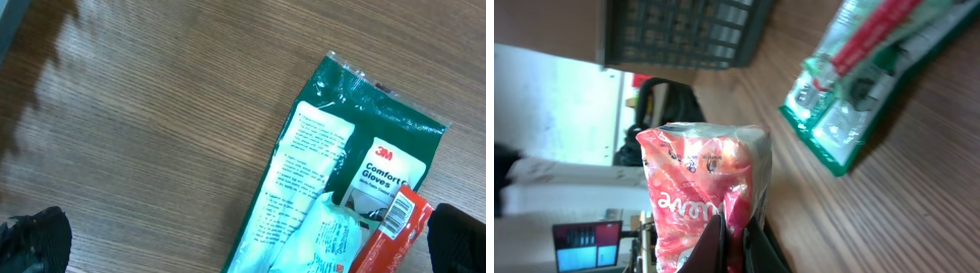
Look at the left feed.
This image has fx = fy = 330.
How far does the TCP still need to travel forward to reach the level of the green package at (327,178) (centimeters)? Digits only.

14.6

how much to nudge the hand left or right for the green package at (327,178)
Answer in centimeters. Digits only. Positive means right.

5.7

